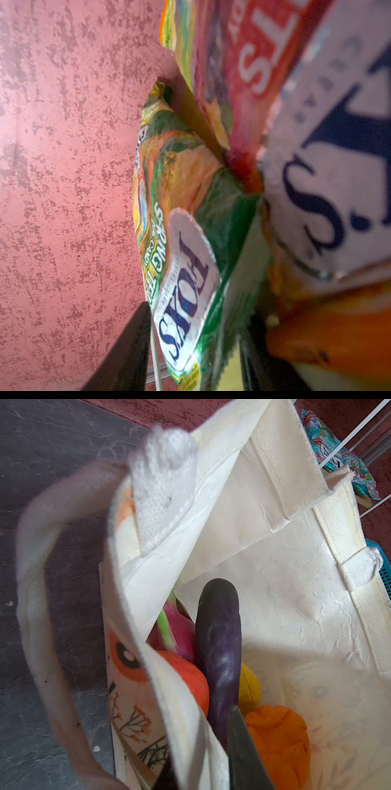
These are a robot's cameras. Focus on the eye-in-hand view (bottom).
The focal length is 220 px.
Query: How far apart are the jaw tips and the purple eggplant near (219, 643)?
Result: 13 centimetres
